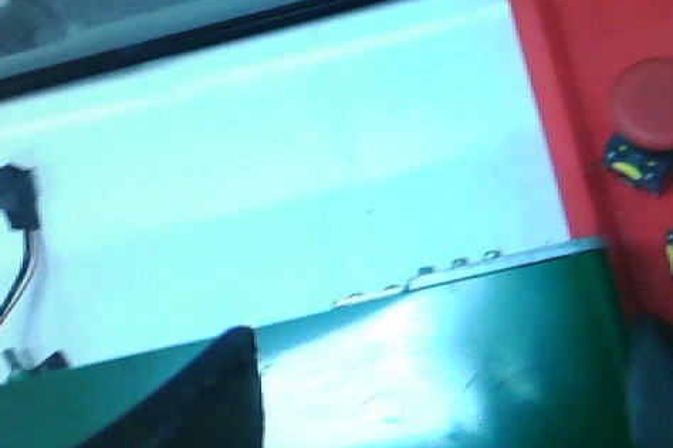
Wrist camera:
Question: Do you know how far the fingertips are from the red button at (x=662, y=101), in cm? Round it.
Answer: About 18 centimeters.

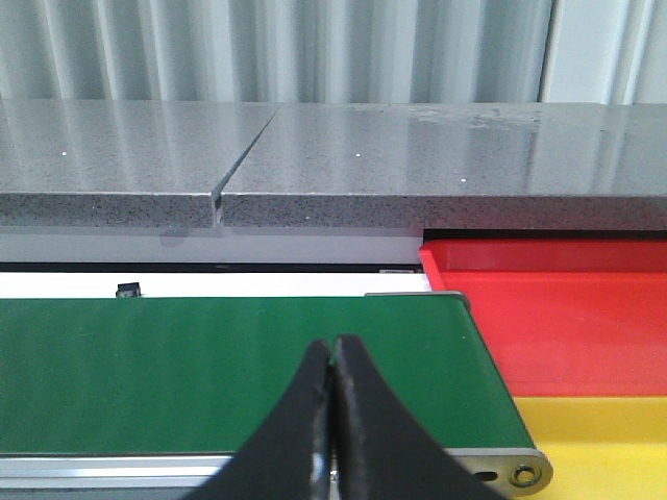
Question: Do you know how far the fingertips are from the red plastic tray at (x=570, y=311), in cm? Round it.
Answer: About 44 centimeters.

